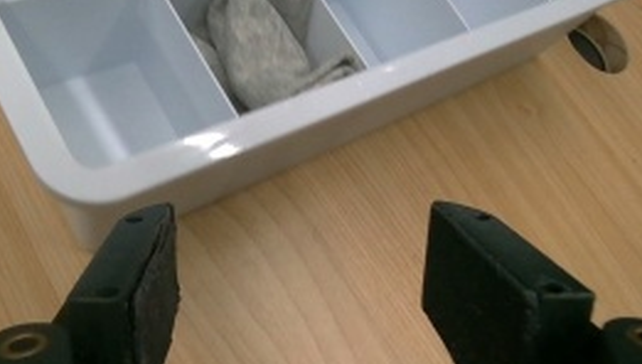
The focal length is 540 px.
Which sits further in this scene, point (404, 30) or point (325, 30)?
point (404, 30)

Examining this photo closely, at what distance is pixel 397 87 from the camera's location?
17.2cm

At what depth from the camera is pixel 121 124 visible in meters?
0.21

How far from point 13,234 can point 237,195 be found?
0.290ft

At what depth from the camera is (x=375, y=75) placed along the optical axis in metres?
0.17

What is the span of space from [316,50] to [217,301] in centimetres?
10.8

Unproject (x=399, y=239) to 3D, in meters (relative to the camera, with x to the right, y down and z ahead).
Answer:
(0.035, 0.026, 0.248)

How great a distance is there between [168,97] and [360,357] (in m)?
0.13

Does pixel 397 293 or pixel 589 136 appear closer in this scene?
pixel 397 293

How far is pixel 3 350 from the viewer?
60mm

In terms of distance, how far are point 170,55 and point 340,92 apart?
73 mm

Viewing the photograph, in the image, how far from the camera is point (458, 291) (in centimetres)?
9.0

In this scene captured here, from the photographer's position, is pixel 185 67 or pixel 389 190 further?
pixel 389 190

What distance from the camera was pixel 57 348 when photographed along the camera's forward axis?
0.06 meters

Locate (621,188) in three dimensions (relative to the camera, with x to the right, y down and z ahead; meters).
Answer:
(0.167, 0.004, 0.322)

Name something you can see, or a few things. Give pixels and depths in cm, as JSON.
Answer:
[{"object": "tray", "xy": [143, 170], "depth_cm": 12.8}, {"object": "cloth", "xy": [266, 25], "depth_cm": 20.6}]

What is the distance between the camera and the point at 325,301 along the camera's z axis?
0.22 m

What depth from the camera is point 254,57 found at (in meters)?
0.20
